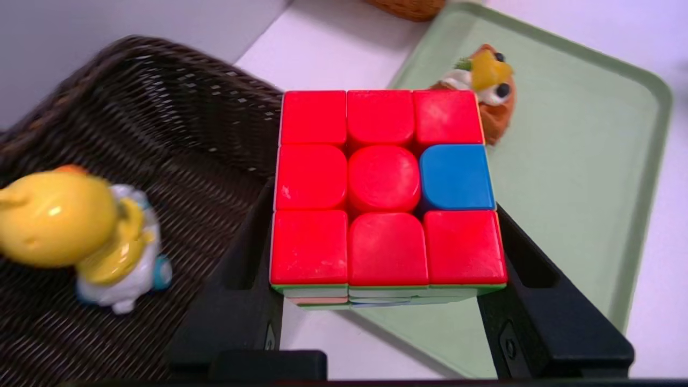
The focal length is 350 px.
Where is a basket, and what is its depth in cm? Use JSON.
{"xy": [158, 117], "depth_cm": 29.1}
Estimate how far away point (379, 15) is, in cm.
42.2
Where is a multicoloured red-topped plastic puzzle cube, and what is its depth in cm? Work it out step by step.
Pixel: (388, 241)
Edges: (275, 200), (493, 197)
Apparent size = √((493 - 275)² + (200 - 197)²) = 218 px
True size ≈ 5.7 cm
Distance from the camera = focal length × true size / apparent size = 350 × 5.7 / 218 = 9.2 cm
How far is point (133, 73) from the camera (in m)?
0.256
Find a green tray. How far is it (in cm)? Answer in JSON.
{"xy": [577, 155], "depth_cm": 34.8}
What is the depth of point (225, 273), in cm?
8.9
